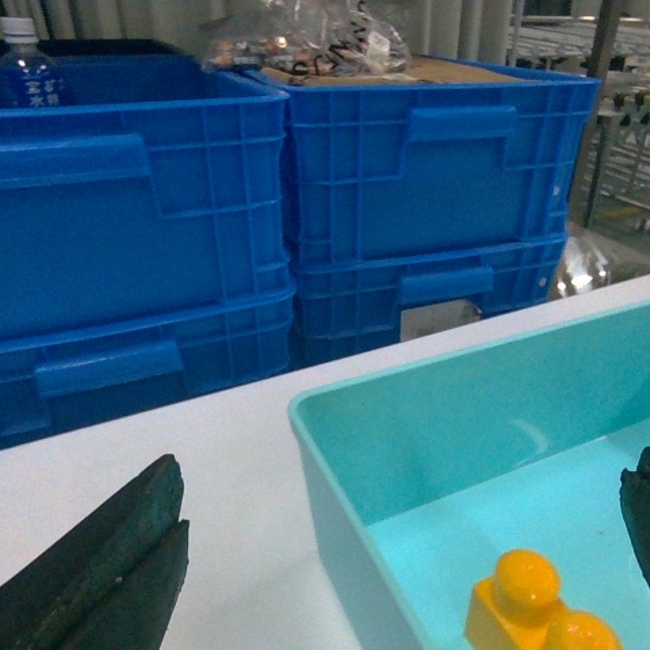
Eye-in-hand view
Operator: Would you say the yellow brick at <538, 615> is less than 10 centimetres from the gripper's fingertips?
Robot: no
